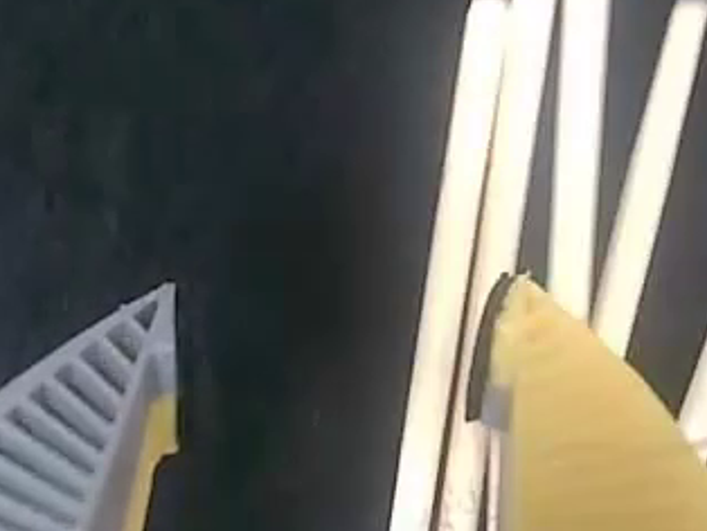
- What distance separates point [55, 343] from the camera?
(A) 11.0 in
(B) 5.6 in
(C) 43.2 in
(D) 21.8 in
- (B) 5.6 in
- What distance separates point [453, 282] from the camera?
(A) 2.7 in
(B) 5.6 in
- (B) 5.6 in
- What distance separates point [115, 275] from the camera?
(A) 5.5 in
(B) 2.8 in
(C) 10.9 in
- (A) 5.5 in
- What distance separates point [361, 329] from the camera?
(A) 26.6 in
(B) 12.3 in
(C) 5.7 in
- (C) 5.7 in
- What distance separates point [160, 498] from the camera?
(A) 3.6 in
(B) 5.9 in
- (B) 5.9 in
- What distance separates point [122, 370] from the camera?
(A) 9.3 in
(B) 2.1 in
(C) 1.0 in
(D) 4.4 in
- (D) 4.4 in
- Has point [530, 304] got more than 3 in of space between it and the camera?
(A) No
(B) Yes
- (B) Yes
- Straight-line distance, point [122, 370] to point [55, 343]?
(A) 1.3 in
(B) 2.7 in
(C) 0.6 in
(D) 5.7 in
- (A) 1.3 in
